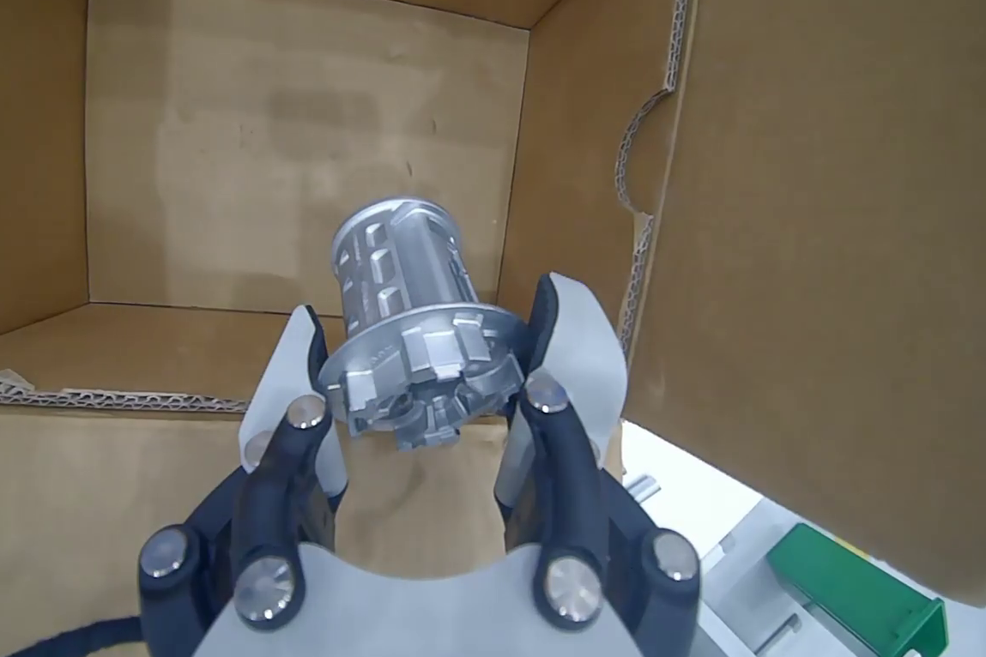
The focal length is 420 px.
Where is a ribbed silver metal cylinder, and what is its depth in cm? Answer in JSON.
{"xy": [426, 358], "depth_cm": 9.7}
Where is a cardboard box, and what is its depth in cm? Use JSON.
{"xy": [722, 103], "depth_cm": 15.9}
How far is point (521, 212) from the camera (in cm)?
29.9
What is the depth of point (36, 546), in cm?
12.3
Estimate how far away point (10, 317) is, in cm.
19.9
